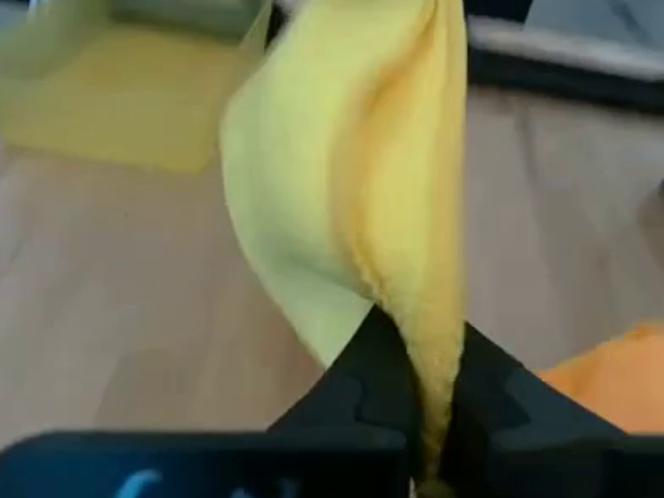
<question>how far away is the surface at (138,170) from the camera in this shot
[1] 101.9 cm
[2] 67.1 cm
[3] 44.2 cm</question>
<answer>[3]</answer>
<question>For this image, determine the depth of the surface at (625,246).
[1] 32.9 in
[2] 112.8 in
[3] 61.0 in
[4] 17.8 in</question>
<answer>[4]</answer>
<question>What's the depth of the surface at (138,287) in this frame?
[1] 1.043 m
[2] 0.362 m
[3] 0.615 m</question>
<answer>[2]</answer>
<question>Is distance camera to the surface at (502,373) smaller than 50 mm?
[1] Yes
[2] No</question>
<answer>[2]</answer>
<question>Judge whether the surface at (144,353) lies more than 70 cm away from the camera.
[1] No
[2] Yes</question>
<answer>[1]</answer>
